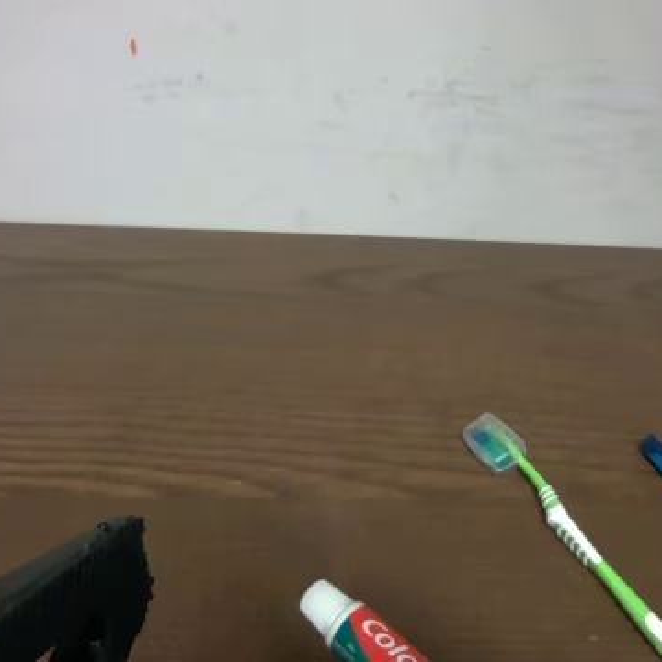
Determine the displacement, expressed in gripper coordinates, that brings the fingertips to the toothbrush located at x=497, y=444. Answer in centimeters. right 4.4 centimeters / down 13.9 centimeters / forward 21.3 centimeters
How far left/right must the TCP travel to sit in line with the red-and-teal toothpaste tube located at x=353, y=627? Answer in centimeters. left 2.6 centimeters
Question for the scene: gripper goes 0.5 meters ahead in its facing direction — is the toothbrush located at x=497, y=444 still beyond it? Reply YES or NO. NO
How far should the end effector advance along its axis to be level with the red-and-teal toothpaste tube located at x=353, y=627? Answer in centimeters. 8.8 centimeters
